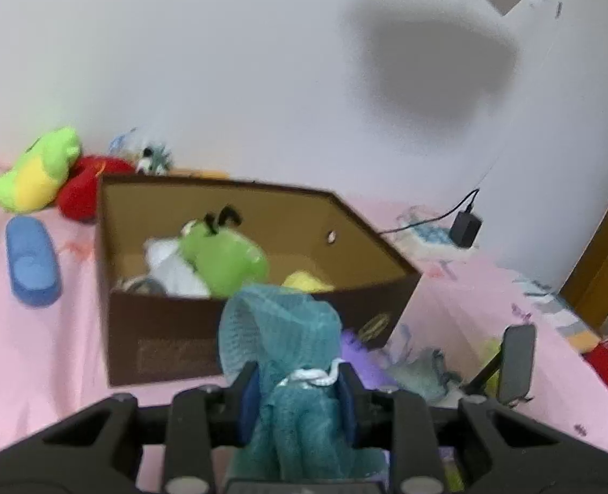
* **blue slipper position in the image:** 30,260
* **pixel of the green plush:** 221,254
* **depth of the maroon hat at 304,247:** No maroon hat visible.
